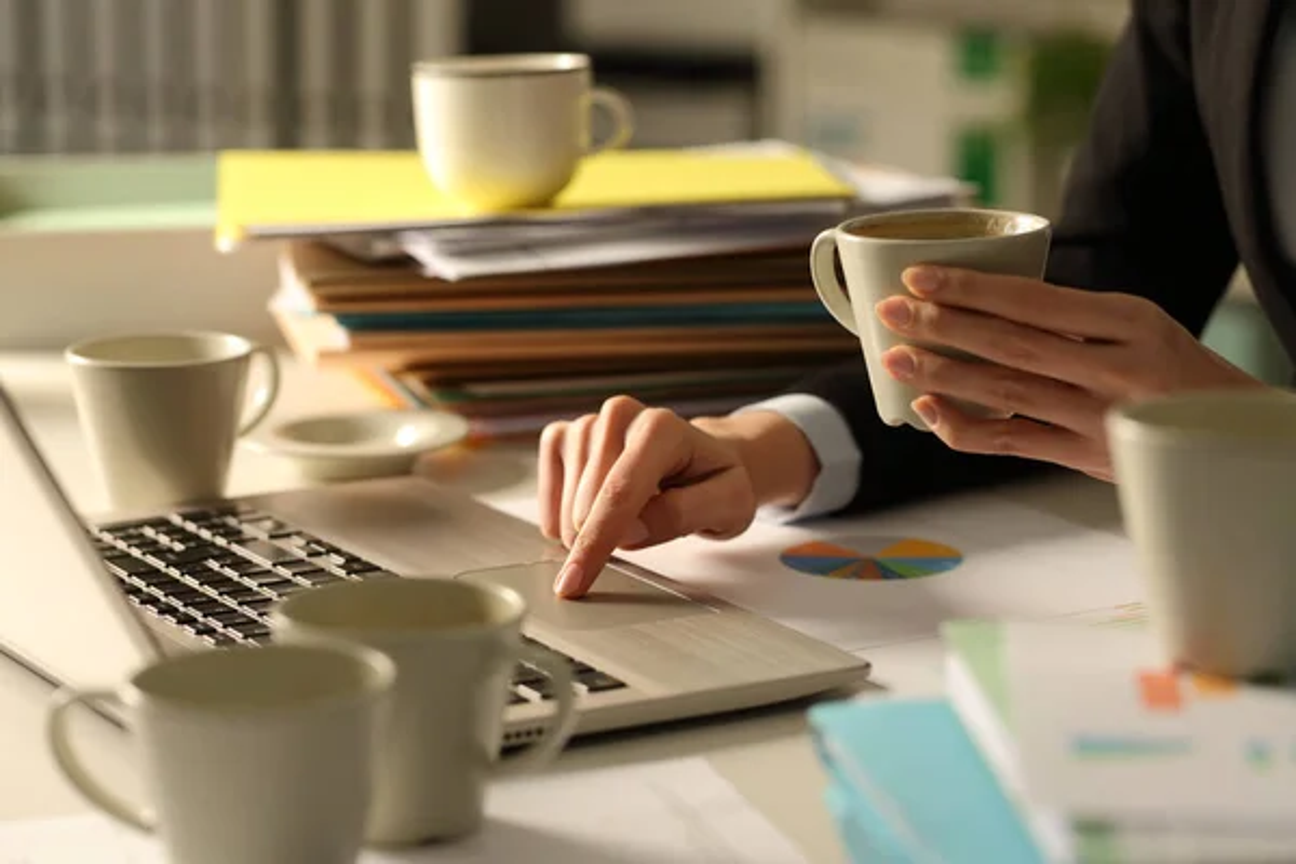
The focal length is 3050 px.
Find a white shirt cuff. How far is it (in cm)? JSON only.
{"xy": [826, 452], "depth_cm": 136.1}
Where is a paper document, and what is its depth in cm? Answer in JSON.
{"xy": [666, 227], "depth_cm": 155.0}
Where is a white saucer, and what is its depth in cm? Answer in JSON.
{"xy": [359, 441], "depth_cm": 144.0}
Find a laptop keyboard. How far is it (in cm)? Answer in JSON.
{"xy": [251, 579], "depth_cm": 122.0}
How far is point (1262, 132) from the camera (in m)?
1.473
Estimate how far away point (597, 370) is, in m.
1.534
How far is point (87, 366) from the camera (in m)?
1.335
